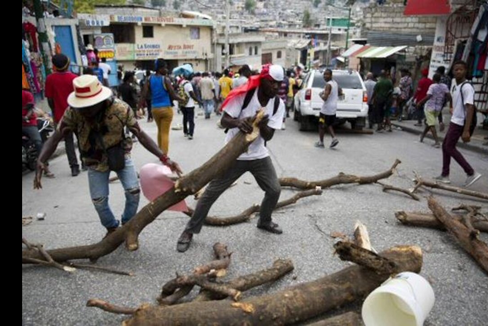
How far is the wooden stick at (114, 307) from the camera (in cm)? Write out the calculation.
Endpoints: (86, 302), (135, 312)
True size ~ 33.2 cm
Size in the image = sqrt((135 - 86)**2 + (312 - 302)**2) = 50 px
Focal length ~ 370 px
Depth = focal length * true size / size in the image = 370 * 33.2 / 50 = 245.7 cm
